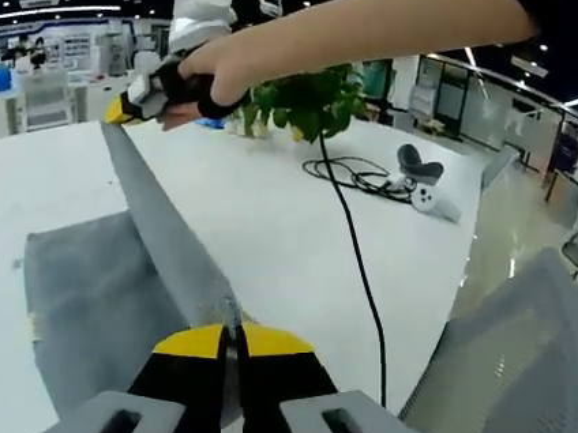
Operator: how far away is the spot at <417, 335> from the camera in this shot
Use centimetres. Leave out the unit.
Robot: 31.6
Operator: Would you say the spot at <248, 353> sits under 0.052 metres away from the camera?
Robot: no
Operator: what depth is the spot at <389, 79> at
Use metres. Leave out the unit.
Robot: 1.697
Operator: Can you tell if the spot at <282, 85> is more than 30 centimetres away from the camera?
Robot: yes
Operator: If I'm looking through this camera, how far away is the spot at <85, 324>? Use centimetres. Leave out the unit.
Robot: 22.9
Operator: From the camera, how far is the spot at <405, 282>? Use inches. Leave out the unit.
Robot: 16.0
